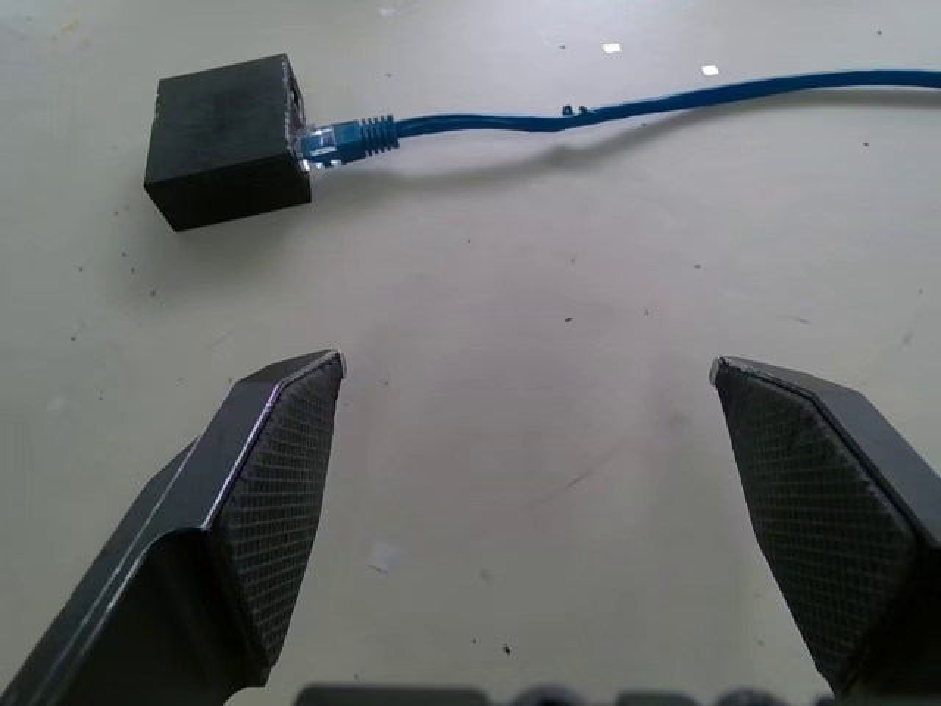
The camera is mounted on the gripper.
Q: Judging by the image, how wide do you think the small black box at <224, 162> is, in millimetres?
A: 43 millimetres
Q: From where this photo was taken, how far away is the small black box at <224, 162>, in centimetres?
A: 15.9 centimetres
